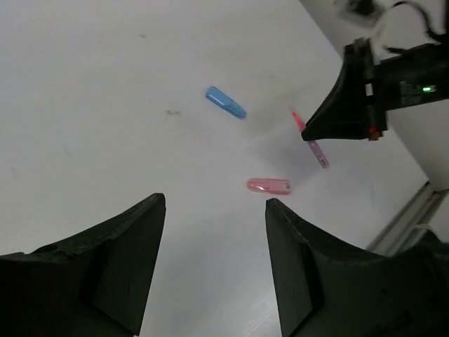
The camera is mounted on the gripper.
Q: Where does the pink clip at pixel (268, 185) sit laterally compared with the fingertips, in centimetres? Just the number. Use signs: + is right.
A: +8.0
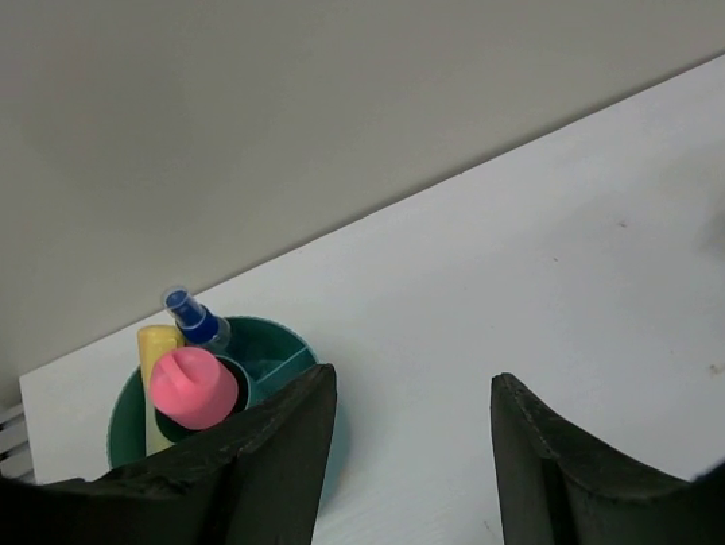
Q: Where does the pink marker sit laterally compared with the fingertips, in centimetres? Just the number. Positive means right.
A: -12.8
